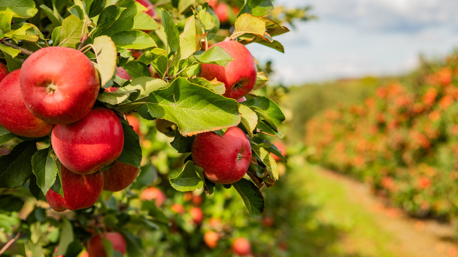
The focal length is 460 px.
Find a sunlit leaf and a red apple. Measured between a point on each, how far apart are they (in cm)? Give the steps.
Sunlit leaf: pixel (192, 108), depth ≈ 44.6 cm
Red apple: pixel (59, 84), depth ≈ 40.6 cm
Offset across the image ≈ 11.8 cm
Depth offset = 44.6 - 40.6 = 4.0 cm
Straight-line distance = sqrt(offset across the image^2 + depth offset^2) = sqrt(11.8^2 + 4.0^2) = 12.5 cm
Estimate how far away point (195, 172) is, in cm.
49.4
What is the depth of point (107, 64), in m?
0.400
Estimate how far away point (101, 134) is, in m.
0.433
